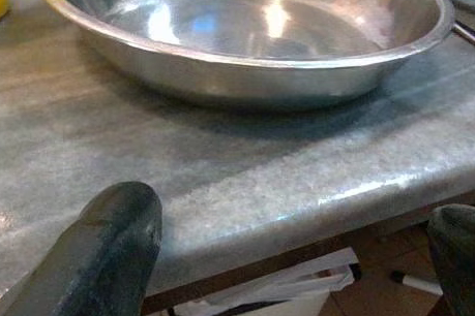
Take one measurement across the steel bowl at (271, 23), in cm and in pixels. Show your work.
Actual span ≈ 12.8 cm
Endpoints: (77, 23), (452, 23)
Span in pixels = 452 − 77 = 375 px
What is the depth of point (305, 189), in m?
0.126
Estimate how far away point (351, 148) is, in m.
0.142
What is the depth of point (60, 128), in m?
0.132
